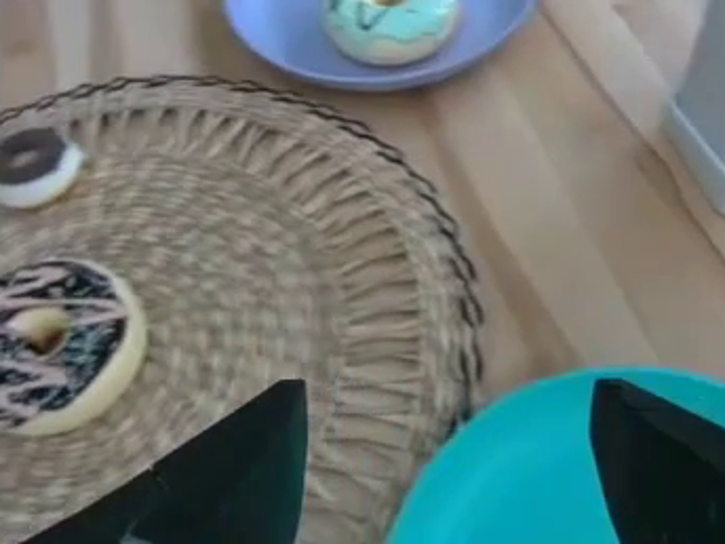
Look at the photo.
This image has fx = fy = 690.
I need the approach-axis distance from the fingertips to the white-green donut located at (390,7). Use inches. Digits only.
13
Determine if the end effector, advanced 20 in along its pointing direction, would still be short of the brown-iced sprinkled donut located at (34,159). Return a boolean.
false
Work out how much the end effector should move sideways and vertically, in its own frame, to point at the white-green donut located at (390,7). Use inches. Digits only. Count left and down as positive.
(+1, -3)
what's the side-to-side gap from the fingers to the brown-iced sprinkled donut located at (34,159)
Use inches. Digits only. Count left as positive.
+8
